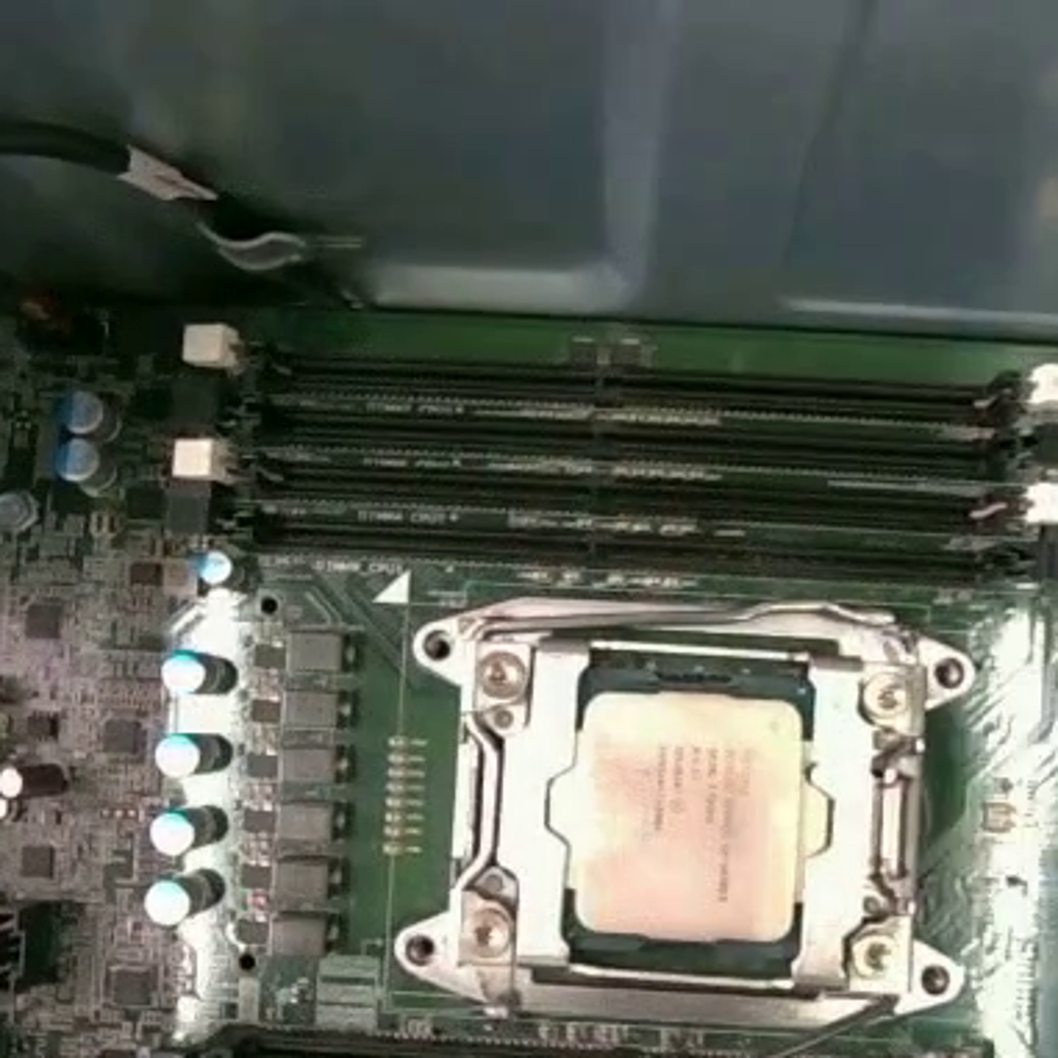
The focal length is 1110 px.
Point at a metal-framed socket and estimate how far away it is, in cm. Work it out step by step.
Pixel: (490, 806)
Opposite edges: (456, 804), (919, 821)
Apparent size = √((919 - 456)² + (821 - 804)²) = 463 px
Real size ≈ 8.3 cm
Distance from the camera = focal length × real size / apparent size = 1110 × 8.3 / 463 = 19.9 cm
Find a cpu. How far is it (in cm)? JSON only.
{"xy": [678, 812], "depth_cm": 19.4}
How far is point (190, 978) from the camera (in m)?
0.202
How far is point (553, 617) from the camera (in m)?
0.200
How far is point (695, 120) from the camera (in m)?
0.142
